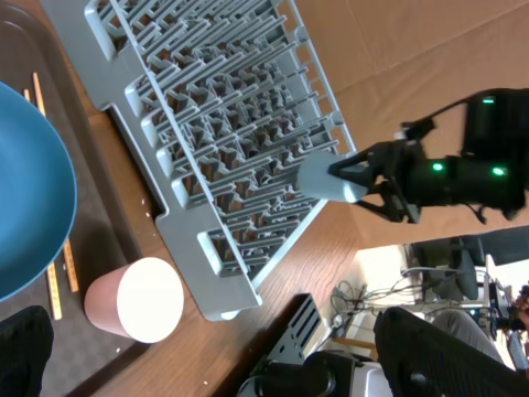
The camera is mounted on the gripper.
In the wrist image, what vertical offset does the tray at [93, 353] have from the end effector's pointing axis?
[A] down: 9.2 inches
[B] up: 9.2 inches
[A]

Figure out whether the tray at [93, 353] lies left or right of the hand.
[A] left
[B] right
[A]

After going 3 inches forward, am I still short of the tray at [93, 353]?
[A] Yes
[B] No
[A]

